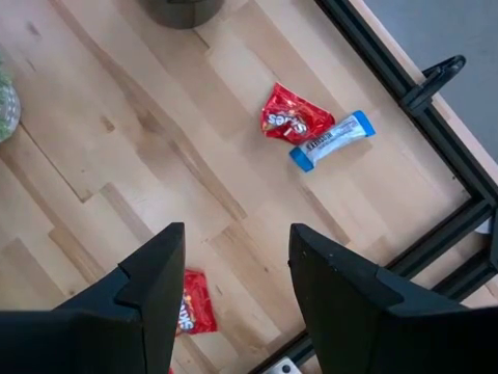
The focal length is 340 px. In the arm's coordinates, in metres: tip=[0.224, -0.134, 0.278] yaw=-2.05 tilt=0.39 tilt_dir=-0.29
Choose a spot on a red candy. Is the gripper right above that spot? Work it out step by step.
Red candy: at (296, 121)
Spot straight below the gripper: (241, 207)
Error right in the image: about 0.060 m
Error up in the image: about 0.097 m
Image right, in the arm's axes = (cos(yaw), sin(yaw)) = (cos(-2.05), sin(-2.05)) = (-0.461, -0.887)
Image up, in the arm's axes = (-sin(yaw), cos(yaw)) = (0.887, -0.461)
Move = error right * image right + error up * image up = 0.060 * (-0.461, -0.887) + 0.097 * (0.887, -0.461) = (0.058, -0.098) m
Target = tip + move = (0.224, -0.134) + (0.058, -0.098) = (0.282, -0.232) m
Distance to move = sqrt(0.058^2 + (-0.098)^2) = 0.114 m
Lined up (within 0.02 m)? 0.114 >= 0.02, so no
